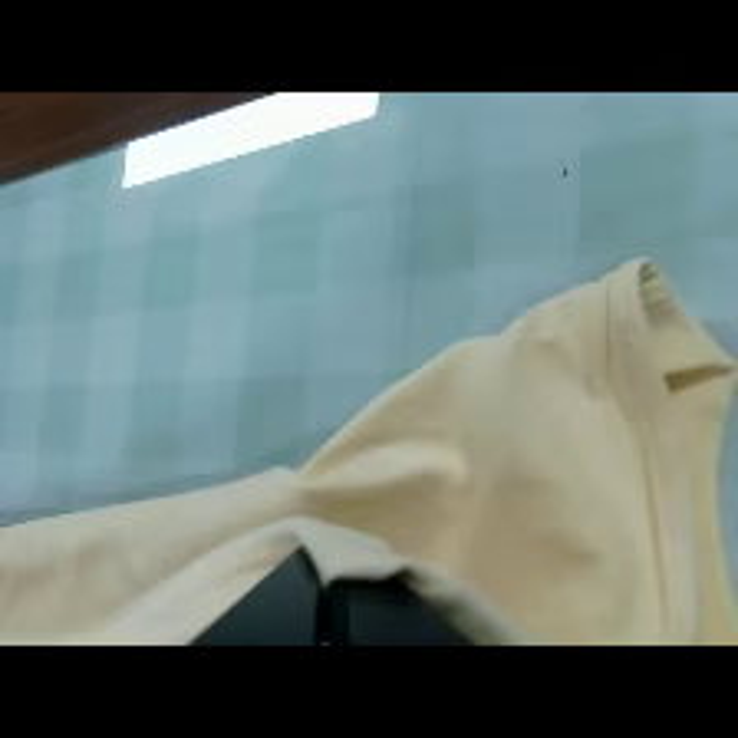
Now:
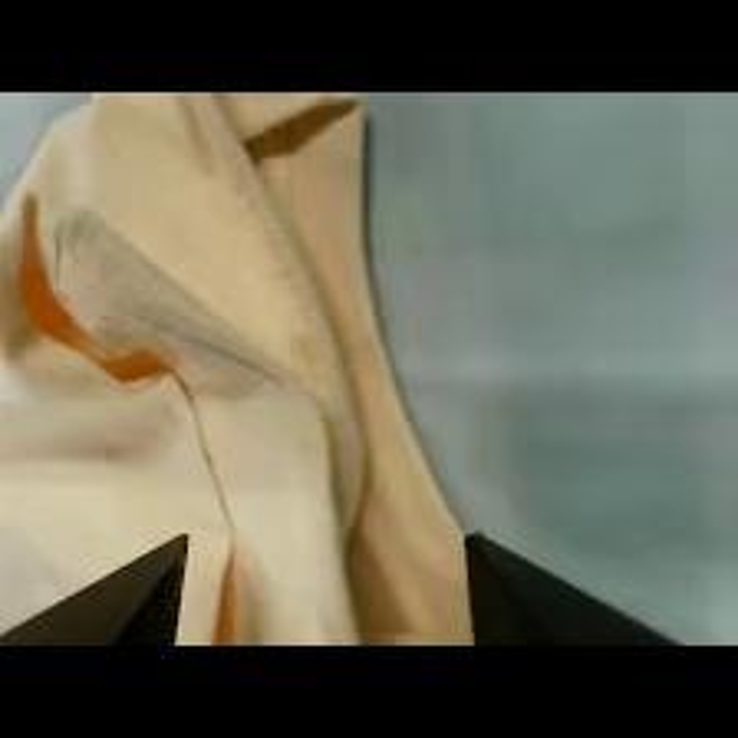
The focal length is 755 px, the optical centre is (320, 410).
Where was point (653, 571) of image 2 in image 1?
out of view
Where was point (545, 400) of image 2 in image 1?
out of view
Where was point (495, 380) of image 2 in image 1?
out of view
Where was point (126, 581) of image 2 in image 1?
on the gripper
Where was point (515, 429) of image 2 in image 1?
out of view
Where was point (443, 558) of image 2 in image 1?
out of view
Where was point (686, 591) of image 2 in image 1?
out of view
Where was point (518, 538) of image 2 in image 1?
out of view
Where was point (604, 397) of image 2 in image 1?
out of view
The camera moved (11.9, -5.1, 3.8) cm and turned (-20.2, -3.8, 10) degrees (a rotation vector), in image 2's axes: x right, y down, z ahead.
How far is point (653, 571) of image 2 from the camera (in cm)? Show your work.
Match in image 1: out of view, so can't triangulate
Depth by eye ≈ 16.1 cm
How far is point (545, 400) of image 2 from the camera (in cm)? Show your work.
Match in image 1: out of view, so can't triangulate
Depth by eye ≈ 17.0 cm
